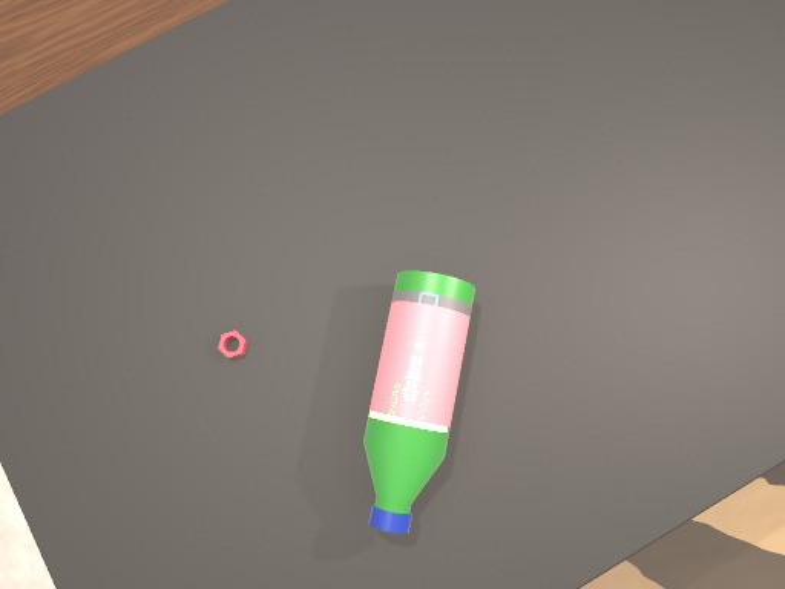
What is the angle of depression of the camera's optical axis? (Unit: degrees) 80°
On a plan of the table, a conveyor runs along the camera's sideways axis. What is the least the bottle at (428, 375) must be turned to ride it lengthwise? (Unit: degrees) 79°
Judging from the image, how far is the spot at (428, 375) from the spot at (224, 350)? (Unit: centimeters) 17 centimeters
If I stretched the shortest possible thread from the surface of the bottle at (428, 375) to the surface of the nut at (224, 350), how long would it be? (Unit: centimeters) 11 centimeters
